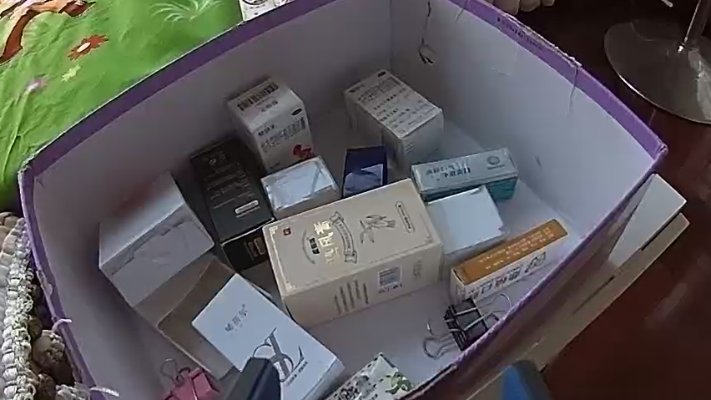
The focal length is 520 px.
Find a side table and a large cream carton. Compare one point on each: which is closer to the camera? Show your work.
Side table: at (678, 75), depth ≈ 115.3 cm
Large cream carton: at (356, 250), depth ≈ 28.8 cm
Depths: 28.8 < 115.3
Answer: large cream carton
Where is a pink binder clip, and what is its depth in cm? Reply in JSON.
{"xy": [189, 394], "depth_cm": 27.6}
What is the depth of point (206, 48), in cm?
30.0
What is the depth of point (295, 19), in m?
0.328
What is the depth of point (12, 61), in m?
0.339
